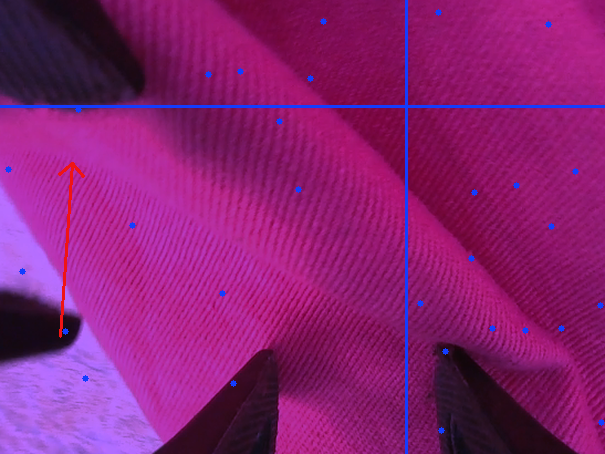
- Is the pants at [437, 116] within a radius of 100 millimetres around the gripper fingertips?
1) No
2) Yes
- 2
